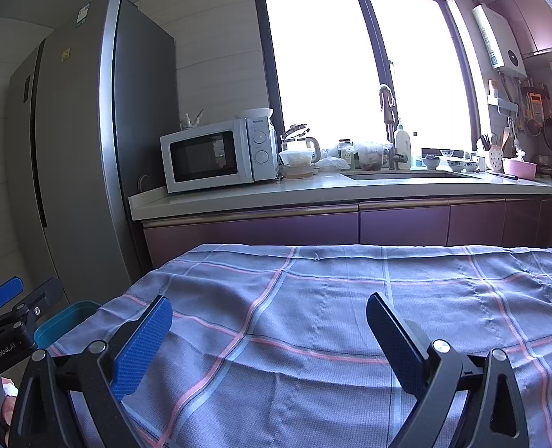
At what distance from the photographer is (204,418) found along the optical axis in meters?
0.140

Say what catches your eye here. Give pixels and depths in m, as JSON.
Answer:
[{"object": "tablecloth", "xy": [325, 312], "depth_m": 0.277}, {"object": "pale stone-like counter", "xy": [305, 191], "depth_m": 0.687}]

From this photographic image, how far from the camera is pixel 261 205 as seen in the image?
2.314 ft

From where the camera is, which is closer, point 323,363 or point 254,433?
point 254,433

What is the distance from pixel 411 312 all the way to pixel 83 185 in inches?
37.12

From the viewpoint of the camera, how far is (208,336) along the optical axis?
0.818ft

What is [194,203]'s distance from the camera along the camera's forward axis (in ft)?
2.360

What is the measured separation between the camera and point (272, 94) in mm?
1171

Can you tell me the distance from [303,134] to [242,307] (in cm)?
105.2

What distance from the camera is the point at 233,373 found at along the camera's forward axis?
194mm

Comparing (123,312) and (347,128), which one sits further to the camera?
(347,128)

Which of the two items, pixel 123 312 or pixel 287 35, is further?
pixel 287 35

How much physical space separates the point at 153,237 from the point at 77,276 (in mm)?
443

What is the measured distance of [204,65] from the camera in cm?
108.7

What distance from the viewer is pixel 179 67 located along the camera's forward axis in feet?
3.571

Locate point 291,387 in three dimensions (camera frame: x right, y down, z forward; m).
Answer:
(0.015, 0.143, 0.174)

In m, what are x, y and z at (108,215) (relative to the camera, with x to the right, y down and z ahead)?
(-0.547, -0.032, 0.649)

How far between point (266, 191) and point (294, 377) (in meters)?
0.578
